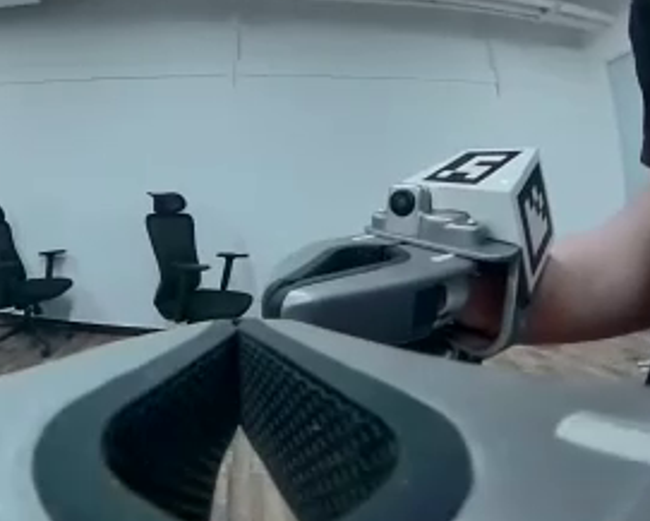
Which is farther out, the spot at [207, 121] or the spot at [389, 178]?
(a) the spot at [389, 178]
(b) the spot at [207, 121]
-> (a) the spot at [389, 178]
Pick the nearer of the spot at [154, 58] and the spot at [497, 346].
(a) the spot at [154, 58]
(b) the spot at [497, 346]
-> (b) the spot at [497, 346]
What's the camera depth reading for the spot at [468, 8]?
(a) 8.9 ft
(b) 6.2 ft
-> (a) 8.9 ft
What's the depth of the spot at [336, 229] in this frame?
(a) 42.3 ft
(b) 86.9 ft
(c) 10.0 ft
(d) 20.6 ft
-> (c) 10.0 ft
please estimate depth for the spot at [226, 198]
(a) 9.2 ft
(b) 13.7 ft
-> (a) 9.2 ft
